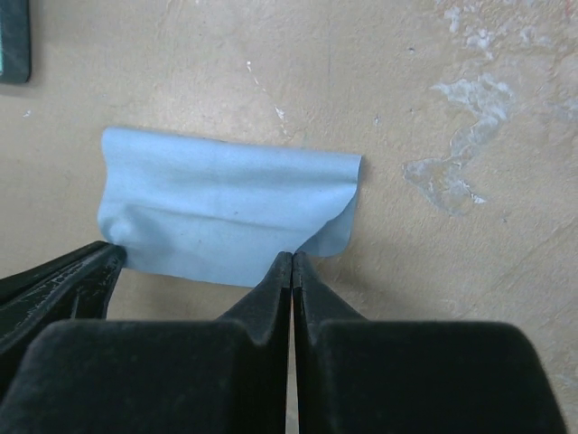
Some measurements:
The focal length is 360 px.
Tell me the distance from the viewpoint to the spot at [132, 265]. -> 19.7 cm.
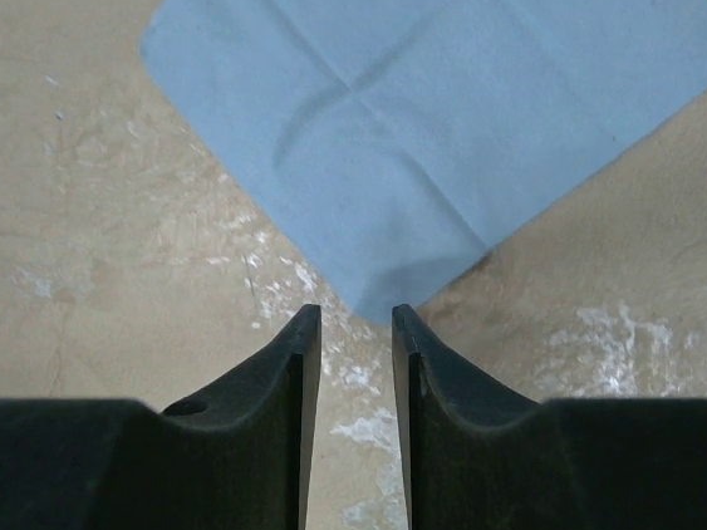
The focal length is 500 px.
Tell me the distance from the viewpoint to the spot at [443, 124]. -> 15.2 cm.
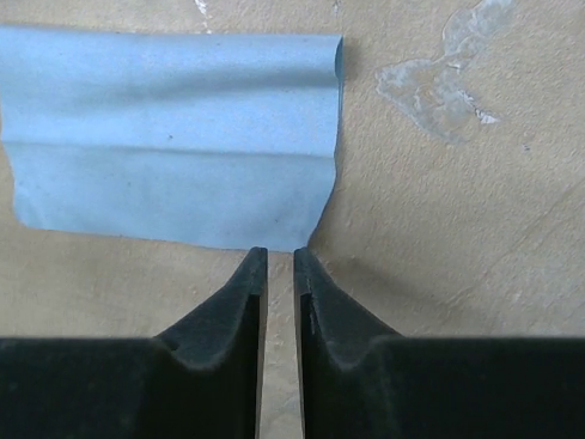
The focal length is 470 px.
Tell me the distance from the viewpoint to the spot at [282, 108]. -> 15.6 cm.
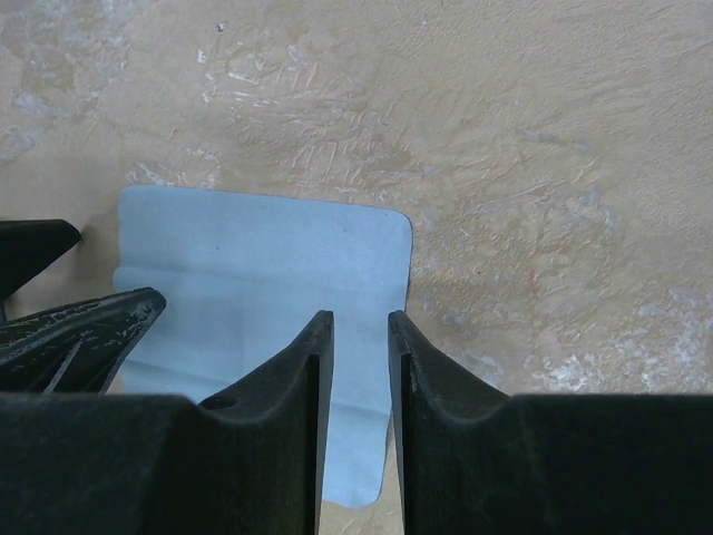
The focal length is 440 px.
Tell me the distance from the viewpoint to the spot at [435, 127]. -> 16.4 cm.
